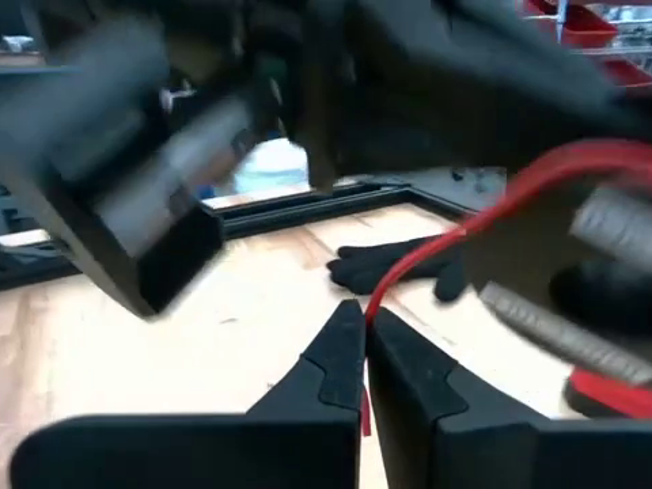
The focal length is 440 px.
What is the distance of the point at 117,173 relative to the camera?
0.085 metres

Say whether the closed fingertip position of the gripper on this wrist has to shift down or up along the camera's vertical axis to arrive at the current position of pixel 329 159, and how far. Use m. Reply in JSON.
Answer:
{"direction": "up", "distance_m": 0.040}

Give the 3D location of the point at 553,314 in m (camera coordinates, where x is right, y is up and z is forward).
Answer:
(0.055, -0.017, 0.105)

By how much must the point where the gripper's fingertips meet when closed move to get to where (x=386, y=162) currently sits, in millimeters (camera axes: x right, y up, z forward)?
(6, 41, 10)

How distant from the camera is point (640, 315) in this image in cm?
9.4

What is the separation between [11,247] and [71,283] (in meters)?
0.076

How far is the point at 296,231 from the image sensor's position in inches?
21.99

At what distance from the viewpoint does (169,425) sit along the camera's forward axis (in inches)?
1.36

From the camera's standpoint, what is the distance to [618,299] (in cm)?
9.6

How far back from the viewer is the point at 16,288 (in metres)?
0.443

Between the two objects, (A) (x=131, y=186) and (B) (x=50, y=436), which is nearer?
(B) (x=50, y=436)

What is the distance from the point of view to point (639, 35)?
117.95 inches

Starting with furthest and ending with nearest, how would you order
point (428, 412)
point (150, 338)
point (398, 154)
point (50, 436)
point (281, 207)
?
1. point (281, 207)
2. point (150, 338)
3. point (398, 154)
4. point (428, 412)
5. point (50, 436)

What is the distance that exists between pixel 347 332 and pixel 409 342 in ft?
0.040

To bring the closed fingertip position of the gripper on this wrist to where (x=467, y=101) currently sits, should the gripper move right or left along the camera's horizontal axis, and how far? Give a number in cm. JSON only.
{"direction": "right", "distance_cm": 2.2}

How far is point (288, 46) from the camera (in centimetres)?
9.5

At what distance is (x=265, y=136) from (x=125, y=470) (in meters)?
0.084

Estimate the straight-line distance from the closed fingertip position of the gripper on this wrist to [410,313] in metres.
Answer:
0.281

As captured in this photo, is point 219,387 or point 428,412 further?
point 219,387

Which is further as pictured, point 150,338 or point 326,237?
point 326,237

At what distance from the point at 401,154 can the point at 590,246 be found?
0.164 ft

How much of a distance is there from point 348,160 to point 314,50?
3.3 cm

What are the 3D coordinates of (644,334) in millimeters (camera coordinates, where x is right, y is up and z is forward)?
(70, -20, 95)

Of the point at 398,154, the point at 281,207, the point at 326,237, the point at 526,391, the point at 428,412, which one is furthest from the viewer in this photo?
the point at 281,207

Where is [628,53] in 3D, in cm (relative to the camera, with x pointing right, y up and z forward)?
(205.1, 129.5, 296.9)

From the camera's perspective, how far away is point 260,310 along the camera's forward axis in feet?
1.286

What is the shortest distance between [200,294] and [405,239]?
245mm
